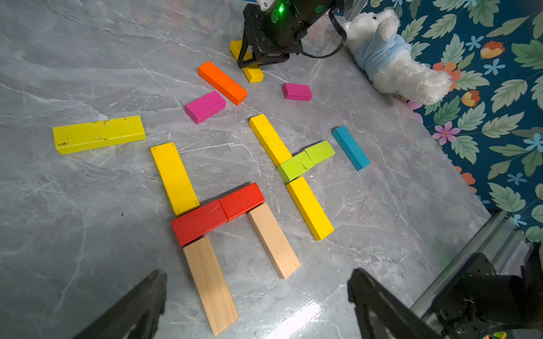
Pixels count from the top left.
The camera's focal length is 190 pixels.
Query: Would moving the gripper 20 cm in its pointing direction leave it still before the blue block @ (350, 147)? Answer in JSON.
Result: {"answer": true}
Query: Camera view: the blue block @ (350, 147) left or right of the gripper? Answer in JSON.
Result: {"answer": "right"}
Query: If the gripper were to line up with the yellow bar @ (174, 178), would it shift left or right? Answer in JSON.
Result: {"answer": "left"}
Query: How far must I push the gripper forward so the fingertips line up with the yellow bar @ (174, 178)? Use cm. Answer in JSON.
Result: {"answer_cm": 14.7}
